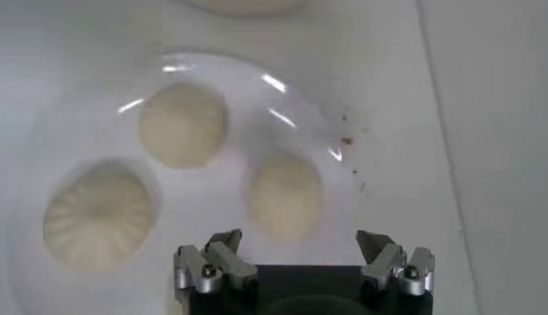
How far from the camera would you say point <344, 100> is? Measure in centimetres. 33.2cm.
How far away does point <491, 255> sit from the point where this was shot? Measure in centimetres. 33.7cm.
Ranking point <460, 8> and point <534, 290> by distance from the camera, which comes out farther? Point <460, 8>.
